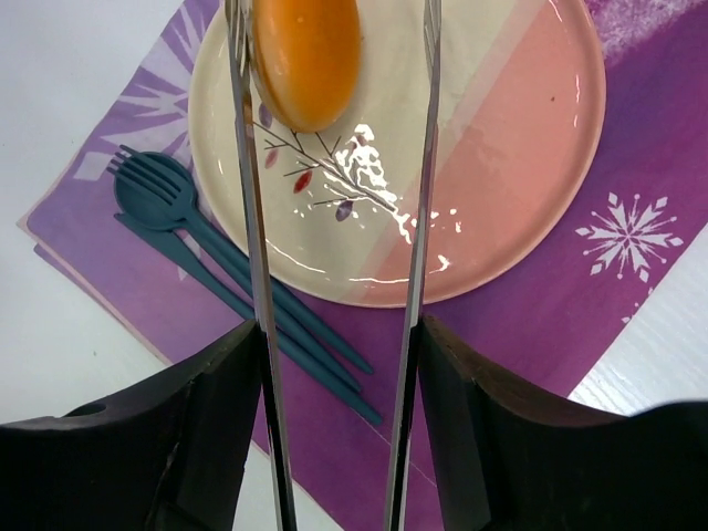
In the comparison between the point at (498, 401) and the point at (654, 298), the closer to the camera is the point at (498, 401).
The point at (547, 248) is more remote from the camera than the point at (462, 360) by 0.106 m.
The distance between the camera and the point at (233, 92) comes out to 0.234 m.
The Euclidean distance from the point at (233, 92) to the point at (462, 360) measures 0.198 m.
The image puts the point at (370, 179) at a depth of 0.222 m.
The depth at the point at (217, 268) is 0.237 m.
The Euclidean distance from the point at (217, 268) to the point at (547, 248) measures 0.169 m.
